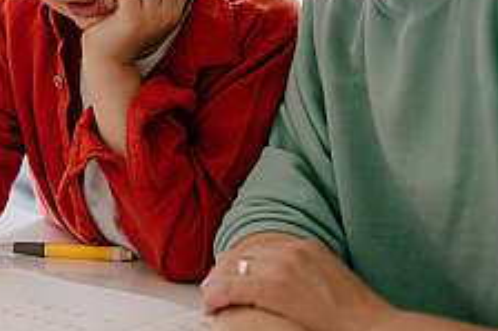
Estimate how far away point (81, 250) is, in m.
1.24
